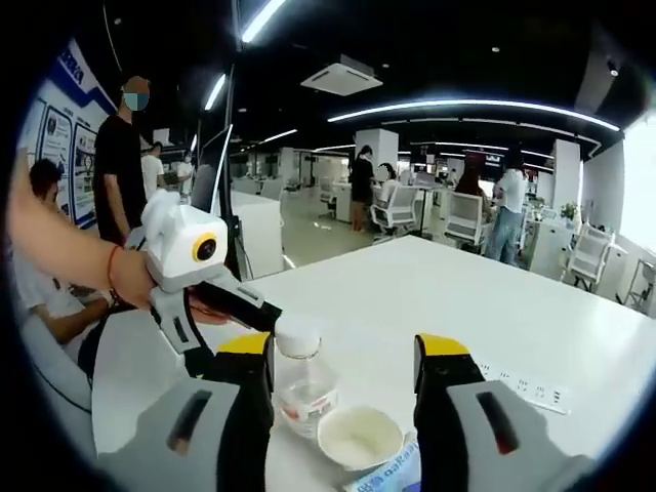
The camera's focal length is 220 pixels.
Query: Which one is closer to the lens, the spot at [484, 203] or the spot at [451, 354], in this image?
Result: the spot at [451, 354]
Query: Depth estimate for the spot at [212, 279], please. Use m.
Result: 0.18 meters
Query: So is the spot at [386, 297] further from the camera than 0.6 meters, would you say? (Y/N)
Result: N
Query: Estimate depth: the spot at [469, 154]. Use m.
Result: 2.53 meters
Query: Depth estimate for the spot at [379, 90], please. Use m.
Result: 3.27 meters
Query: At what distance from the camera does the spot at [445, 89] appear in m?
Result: 2.69 meters
